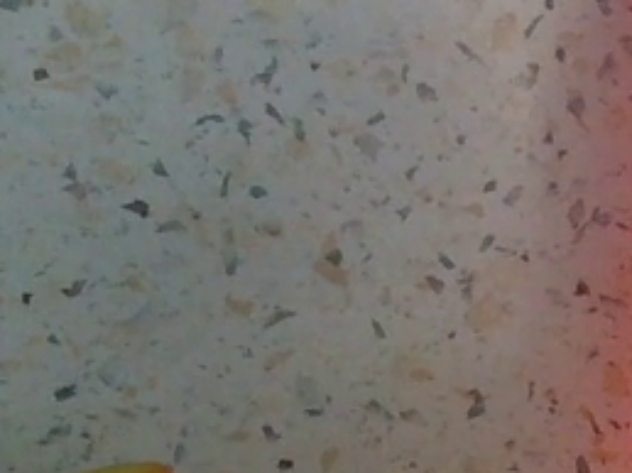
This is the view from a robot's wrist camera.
Measured in 3D, the distance from the surface at 101,13 to the surface at 483,42 is 4.6 centimeters.
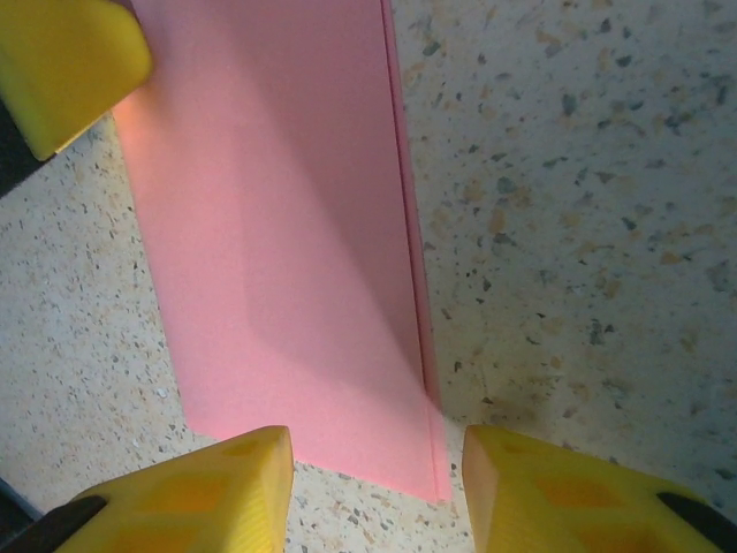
Measured in 3D, the distance from the surface at 653,105 to the surface at 40,125 is 10.8 centimeters.
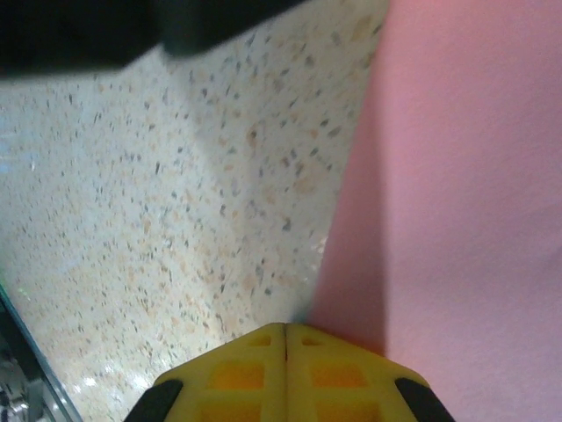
Measured in 3D, the distance from the surface at 507,272 to the surface at 273,153 is 5.7 centimeters.
